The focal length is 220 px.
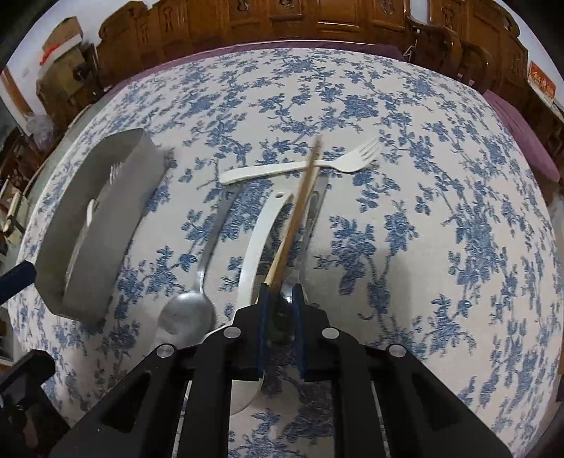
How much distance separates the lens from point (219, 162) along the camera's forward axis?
20.7 centimetres

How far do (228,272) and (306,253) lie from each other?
5.9 centimetres

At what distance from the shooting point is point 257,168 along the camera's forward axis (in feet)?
0.62

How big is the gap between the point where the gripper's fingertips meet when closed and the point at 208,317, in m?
0.06

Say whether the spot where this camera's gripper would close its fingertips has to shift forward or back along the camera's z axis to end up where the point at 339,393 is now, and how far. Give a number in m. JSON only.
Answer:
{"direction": "back", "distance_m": 0.078}

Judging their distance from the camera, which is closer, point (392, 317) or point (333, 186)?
point (392, 317)

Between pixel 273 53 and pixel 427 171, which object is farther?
pixel 273 53

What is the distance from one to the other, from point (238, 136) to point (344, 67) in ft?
0.87

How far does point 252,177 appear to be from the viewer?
18.8 centimetres

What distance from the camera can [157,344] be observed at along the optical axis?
13.7 centimetres

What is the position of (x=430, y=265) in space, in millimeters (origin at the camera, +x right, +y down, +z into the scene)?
(117, 22, 140)

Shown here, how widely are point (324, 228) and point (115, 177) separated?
0.612 ft

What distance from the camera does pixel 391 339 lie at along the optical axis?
0.404 feet

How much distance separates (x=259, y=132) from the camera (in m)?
0.22

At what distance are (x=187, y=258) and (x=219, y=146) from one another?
0.13 meters

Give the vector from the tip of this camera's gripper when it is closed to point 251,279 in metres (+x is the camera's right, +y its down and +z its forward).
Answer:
(-0.019, -0.011, 0.003)

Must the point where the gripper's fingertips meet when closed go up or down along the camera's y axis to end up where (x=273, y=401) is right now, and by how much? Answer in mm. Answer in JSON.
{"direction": "down", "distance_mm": 72}

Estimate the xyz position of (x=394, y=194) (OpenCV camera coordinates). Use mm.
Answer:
(100, -38, 169)

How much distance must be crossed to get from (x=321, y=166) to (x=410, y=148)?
4.31 inches

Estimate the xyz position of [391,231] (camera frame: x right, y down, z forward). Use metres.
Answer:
(0.088, -0.005, 0.156)

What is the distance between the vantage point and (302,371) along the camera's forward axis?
6.6cm

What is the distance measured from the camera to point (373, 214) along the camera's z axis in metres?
0.16

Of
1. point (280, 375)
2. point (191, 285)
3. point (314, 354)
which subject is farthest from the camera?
point (191, 285)

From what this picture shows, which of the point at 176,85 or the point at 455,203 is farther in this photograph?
the point at 176,85

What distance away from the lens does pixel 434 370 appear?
4.17 inches

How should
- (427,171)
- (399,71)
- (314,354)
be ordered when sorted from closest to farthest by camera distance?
(314,354), (427,171), (399,71)

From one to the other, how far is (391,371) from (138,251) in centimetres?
21.2
